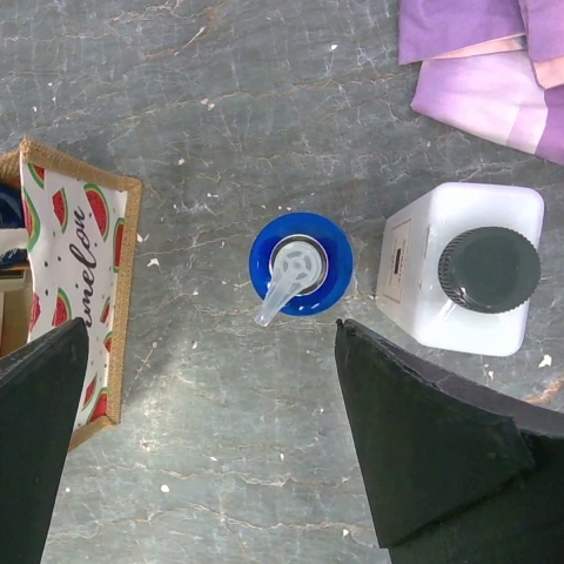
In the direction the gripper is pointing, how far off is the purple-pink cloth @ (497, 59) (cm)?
24.5
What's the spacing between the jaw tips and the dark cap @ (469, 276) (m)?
0.111
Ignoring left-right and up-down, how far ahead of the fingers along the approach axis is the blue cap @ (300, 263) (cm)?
5.2
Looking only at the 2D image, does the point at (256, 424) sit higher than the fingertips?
no
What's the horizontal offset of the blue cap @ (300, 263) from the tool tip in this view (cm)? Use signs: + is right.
+3.9
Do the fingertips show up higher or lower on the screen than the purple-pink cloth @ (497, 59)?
lower
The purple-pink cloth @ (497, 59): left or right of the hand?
right
